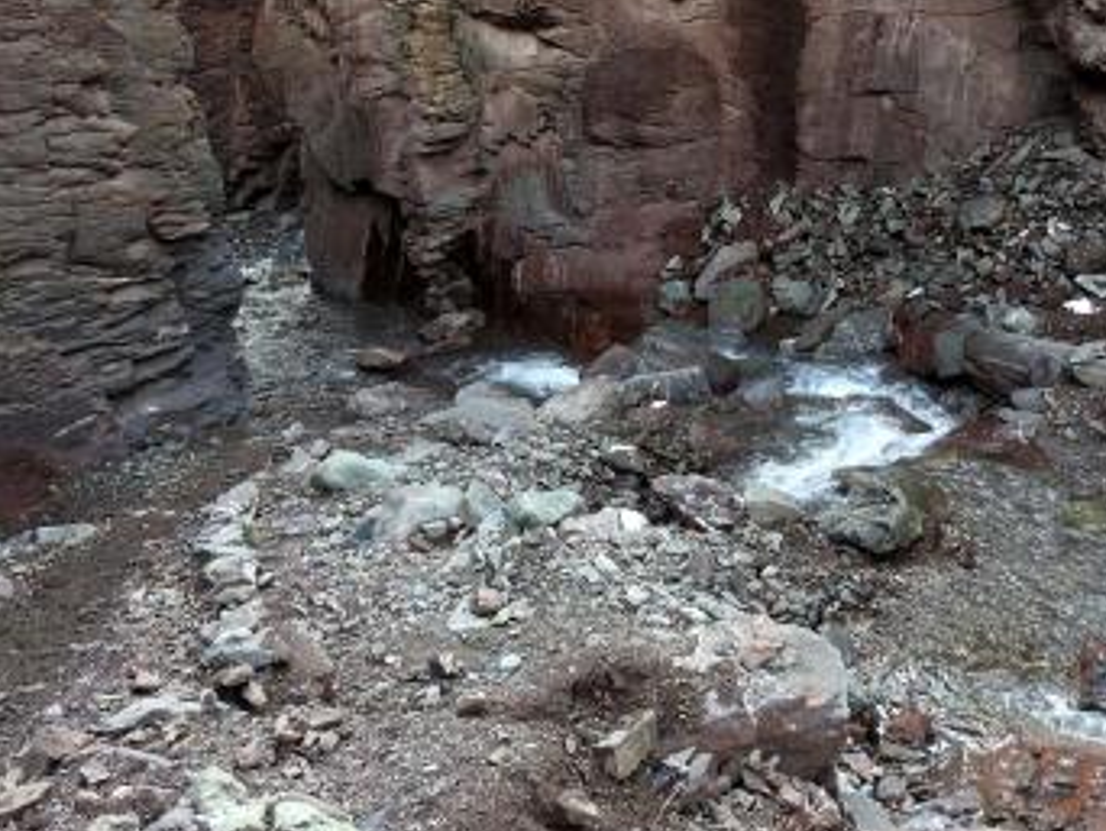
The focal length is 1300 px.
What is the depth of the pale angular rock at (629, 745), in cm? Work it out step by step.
Edge pixels: (598, 769), (658, 717)
Actual size: about 35.8 cm
Apparent size = sqrt((658 - 598)^2 + (769 - 717)^2) = 79 px
Depth = focal length * actual size / apparent size = 1300 * 35.8 / 79 = 589.1 cm
